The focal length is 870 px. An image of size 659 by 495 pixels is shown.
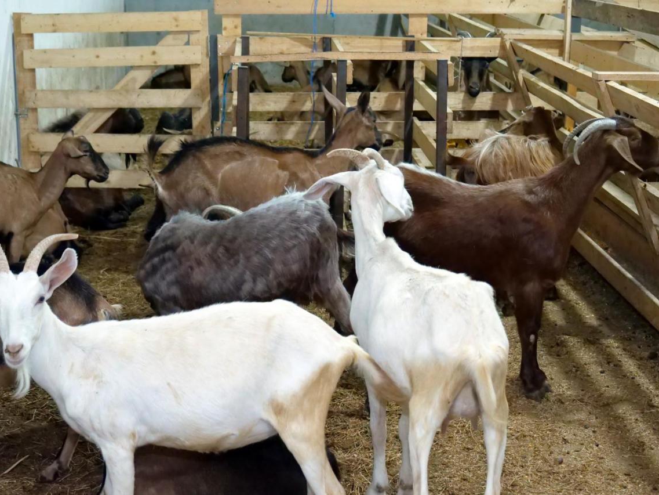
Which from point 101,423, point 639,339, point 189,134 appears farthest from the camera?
point 189,134

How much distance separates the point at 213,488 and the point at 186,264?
150 centimetres

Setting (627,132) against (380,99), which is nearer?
(627,132)

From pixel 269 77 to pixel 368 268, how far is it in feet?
40.6

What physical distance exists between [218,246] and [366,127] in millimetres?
2657

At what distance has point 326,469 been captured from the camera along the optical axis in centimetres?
366

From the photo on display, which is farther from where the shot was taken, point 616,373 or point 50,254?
point 50,254

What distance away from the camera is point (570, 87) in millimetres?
8943

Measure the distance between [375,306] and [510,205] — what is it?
1.87m

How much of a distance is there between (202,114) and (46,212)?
6.03 feet

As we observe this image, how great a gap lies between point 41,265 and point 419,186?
2.52 meters

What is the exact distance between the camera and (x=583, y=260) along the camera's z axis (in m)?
7.88

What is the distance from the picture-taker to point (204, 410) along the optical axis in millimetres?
3627

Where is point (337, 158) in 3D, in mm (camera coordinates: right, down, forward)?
(63, -746, 7266)

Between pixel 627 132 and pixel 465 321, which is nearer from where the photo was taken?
pixel 465 321

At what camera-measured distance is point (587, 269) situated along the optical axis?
303 inches

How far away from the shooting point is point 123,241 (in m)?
8.49

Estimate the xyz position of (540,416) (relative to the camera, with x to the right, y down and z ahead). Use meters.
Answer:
(1.30, 1.04, 5.36)

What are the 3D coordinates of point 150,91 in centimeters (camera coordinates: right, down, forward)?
(-170, -148, 825)

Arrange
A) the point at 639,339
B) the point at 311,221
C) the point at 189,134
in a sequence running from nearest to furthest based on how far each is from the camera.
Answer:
the point at 311,221 → the point at 639,339 → the point at 189,134

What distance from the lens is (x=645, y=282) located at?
21.8 ft

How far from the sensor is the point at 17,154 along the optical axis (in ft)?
27.9

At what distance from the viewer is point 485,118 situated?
1027 centimetres
